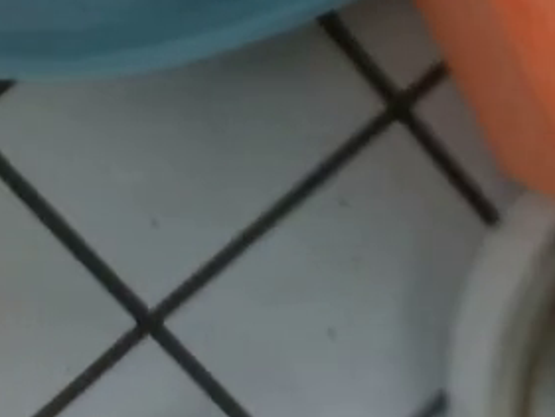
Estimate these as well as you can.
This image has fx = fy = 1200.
Question: Does the spot at pixel <309, 408> lie beyond 37 centimetres of the camera?
(A) Yes
(B) No
Answer: (B)

Question: Checking: how far is the spot at pixel <155, 208> from my camera right now?
(A) 12 centimetres
(B) 42 centimetres
(C) 27 centimetres
(D) 18 centimetres
Answer: (D)

Question: Say how far the spot at pixel <518, 372> is from the spot at pixel <81, 333>.
(A) 6 centimetres
(B) 3 centimetres
(C) 2 centimetres
(D) 13 centimetres
Answer: (A)

Question: depth of the spot at pixel <518, 372>
(A) 36 centimetres
(B) 8 centimetres
(C) 17 centimetres
Answer: (C)

Question: How far does the spot at pixel <81, 333> lie from the point of view of this shot?
(A) 32 centimetres
(B) 18 centimetres
(C) 56 centimetres
(D) 10 centimetres
Answer: (B)

Question: Depth reading at the spot at pixel <358, 384>?
(A) 29 centimetres
(B) 19 centimetres
Answer: (B)

